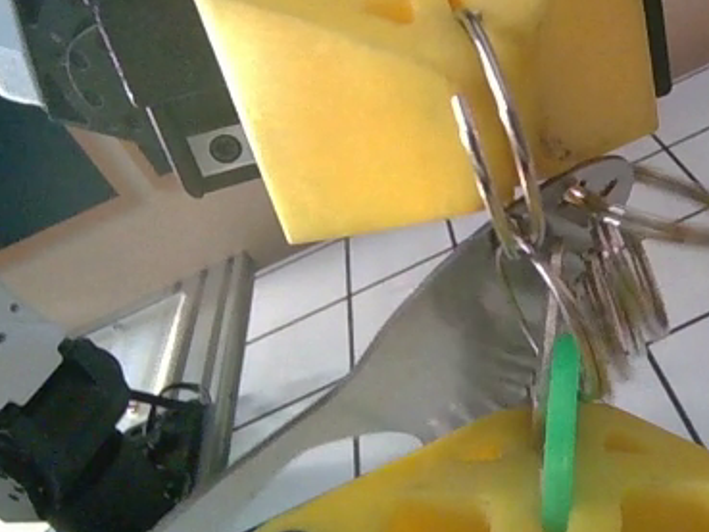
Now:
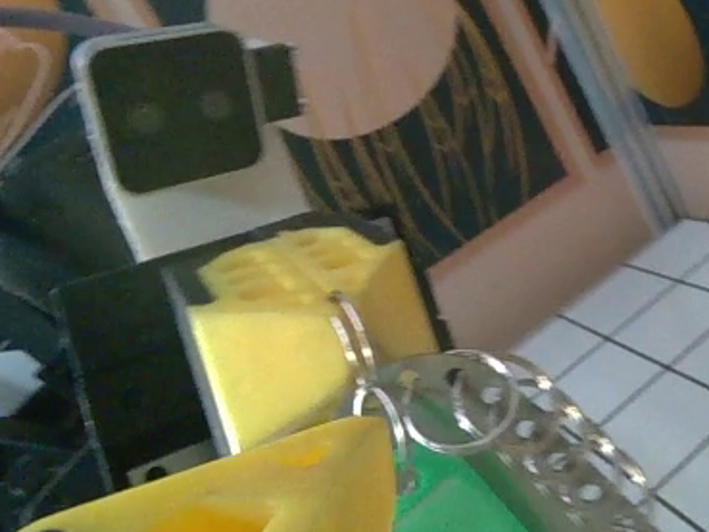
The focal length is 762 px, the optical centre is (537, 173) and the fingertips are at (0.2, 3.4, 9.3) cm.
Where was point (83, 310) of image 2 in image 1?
out of view
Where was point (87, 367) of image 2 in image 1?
out of view
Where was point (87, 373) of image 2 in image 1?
[95, 4]
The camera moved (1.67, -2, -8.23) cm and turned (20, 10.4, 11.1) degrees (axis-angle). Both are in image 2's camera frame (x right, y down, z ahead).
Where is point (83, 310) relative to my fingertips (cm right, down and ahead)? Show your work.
Same point in image 1: out of view, so can't triangulate
Depth ≈ 19.5 cm
Right of the camera ≈ -11.8 cm
Down from the camera ≈ 3.6 cm
From the fingertips = (right, down, depth) − fingertips = (-11.8, 3.6, 19.5) − (0.2, 3.4, 9.3) = (-12.0, 0.2, 10.2) cm
Between the fingers? no
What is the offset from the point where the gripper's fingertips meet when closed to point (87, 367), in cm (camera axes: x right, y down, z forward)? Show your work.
Same point in image 1: out of view, so can't triangulate
Depth ≈ 19.4 cm
Right of the camera ≈ -11.6 cm
Down from the camera ≈ 5.0 cm
From the fingertips = (right, down, depth) − fingertips = (-11.6, 5.0, 19.4) − (0.2, 3.4, 9.3) = (-11.8, 1.6, 10.1) cm
Between the fingers? no
